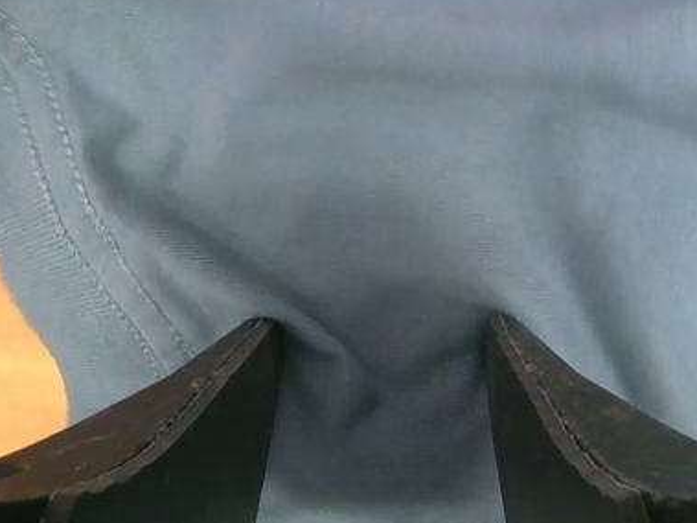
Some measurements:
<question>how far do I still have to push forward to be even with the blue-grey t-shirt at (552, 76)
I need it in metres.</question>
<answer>0.03 m.</answer>
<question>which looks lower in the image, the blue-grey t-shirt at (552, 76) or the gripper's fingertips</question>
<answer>The gripper's fingertips.</answer>
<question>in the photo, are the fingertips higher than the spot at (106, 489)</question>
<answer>Yes.</answer>
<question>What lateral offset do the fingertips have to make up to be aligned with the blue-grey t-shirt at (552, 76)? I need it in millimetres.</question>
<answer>Right: 34 mm.</answer>
